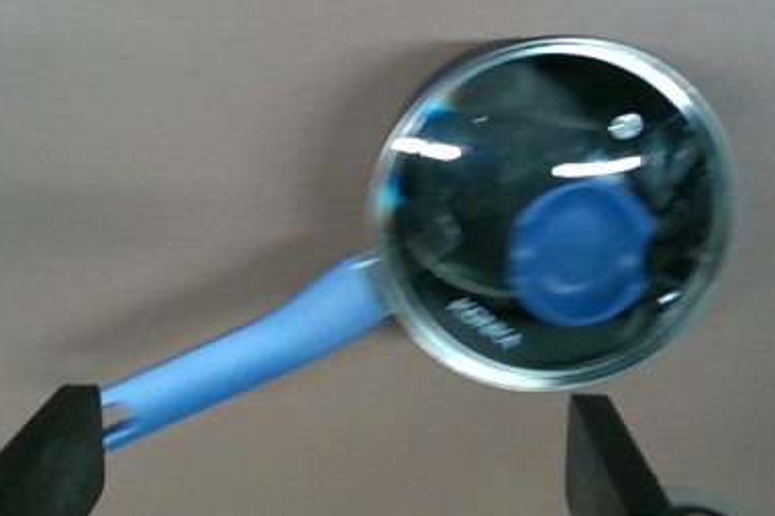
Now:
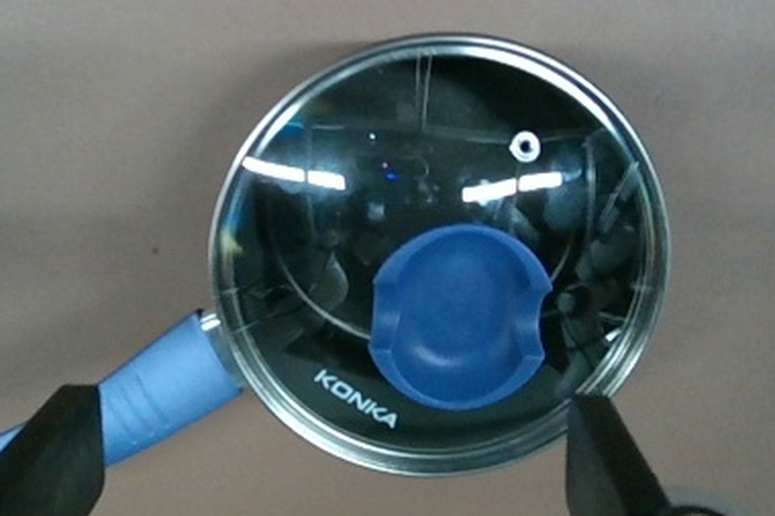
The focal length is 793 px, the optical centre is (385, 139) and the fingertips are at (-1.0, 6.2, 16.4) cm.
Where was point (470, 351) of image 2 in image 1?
[587, 280]
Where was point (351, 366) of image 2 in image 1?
[482, 296]
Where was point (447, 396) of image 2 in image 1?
[568, 315]
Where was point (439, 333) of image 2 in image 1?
[563, 265]
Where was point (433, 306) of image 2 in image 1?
[560, 244]
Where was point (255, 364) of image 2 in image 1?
[409, 293]
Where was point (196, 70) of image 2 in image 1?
[338, 62]
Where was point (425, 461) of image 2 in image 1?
[534, 377]
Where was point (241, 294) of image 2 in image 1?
[395, 239]
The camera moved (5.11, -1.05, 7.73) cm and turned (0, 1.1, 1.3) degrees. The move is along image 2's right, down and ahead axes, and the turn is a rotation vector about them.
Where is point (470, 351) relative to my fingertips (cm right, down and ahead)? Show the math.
Same point in image 1: (587, 280)
Lens distortion: small
With the camera's turn undone = (587, 280) rotated by (0, -1.1, -1.3) degrees = (574, 275)
Parallax in x = 574 - 470 = 104 px
Pixels from centre = 574 - 385 = 189 px
Depth = (focal length * move right - pixels from centre * move ahead) / parallax = (793 * 5.11 - 189 * 7.73) / 104 = (4052.23 - 1460.97) / 104 = 2591.26 / 104 = 24.9 cm
Right of the camera = (x - centre x) * depth / focal length = (470 - 385) * 24.9 / 793 = 2.7 cm
Down from the camera = (y - centre y) * depth / focal length = (351 - 139) * 24.9 / 793 = 6.7 cm
Offset = (right, down, depth) - fingertips = (2.7, 6.7, 24.9) - (-1.0, 6.2, 16.4) = (3.7, 0.5, 8.5) cm
Would closing now pinch that exact spot? no
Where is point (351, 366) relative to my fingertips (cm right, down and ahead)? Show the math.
Same point in image 1: (482, 296)
Lens distortion: small
With the camera's turn undone = (482, 296) rotated by (0, -1.1, -1.3) degrees = (470, 294)
Parallax in x = 470 - 351 = 119 px
Pixels from centre = 470 - 385 = 85 px
Depth = (focal length * move right - pixels from centre * move ahead) / parallax = (793 * 5.11 - 85 * 7.73) / 119 = (4052.23 - 657.05) / 119 = 3395.18 / 119 = 28.5 cm
Right of the camera = (x - centre x) * depth / focal length = (351 - 385) * 28.5 / 793 = -1.2 cm
Down from the camera = (y - centre y) * depth / focal length = (366 - 139) * 28.5 / 793 = 8.2 cm
Offset = (right, down, depth) - fingertips = (-1.2, 8.2, 28.5) - (-1.0, 6.2, 16.4) = (-0.2, 2.0, 12.1) cm
Would closing now pinch that exact spot? no
